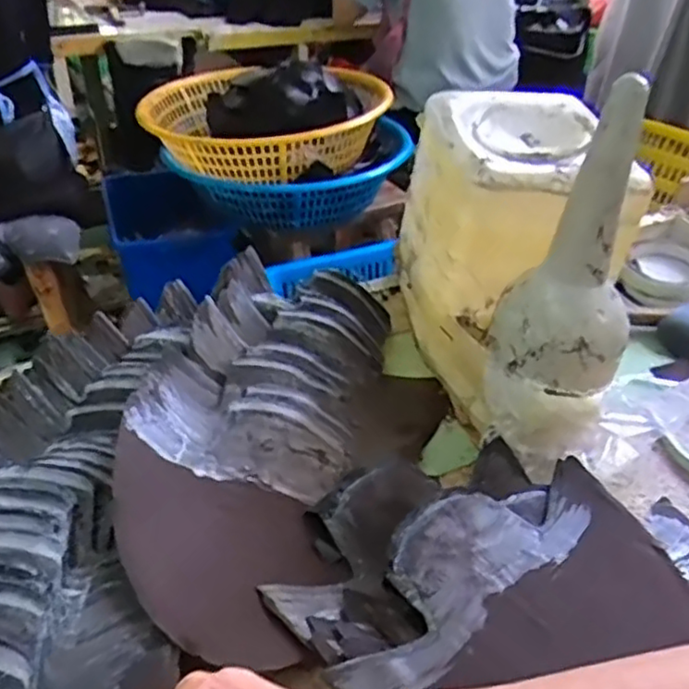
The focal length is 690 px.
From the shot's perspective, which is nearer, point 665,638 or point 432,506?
point 665,638

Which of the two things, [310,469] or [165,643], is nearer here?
[165,643]

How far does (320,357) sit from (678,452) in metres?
0.270

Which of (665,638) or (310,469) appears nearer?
(665,638)

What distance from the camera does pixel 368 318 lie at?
0.599 meters

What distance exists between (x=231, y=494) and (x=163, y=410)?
0.248ft

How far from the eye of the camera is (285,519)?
417mm

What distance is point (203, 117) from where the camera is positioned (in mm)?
1493

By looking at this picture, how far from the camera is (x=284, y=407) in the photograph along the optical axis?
1.576 ft

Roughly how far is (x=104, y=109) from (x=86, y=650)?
169.0cm

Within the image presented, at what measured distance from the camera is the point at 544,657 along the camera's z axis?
1.108 ft

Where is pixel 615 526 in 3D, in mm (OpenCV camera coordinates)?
(154, 104, 391)

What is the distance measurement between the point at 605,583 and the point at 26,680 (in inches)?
11.38

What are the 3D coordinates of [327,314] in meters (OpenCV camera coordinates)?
(-0.014, -0.024, 0.566)

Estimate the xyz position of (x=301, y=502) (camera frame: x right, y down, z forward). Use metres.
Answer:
(-0.026, 0.098, 0.428)

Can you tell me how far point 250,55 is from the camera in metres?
1.714

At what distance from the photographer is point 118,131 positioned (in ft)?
5.647

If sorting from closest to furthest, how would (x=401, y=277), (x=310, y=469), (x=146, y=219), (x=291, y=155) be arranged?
(x=310, y=469) < (x=401, y=277) < (x=291, y=155) < (x=146, y=219)

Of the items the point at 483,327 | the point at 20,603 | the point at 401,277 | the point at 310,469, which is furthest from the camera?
the point at 401,277

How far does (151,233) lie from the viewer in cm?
184.0

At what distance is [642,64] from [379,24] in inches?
33.30

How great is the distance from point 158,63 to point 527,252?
1288 millimetres

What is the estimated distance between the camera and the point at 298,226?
1.386m
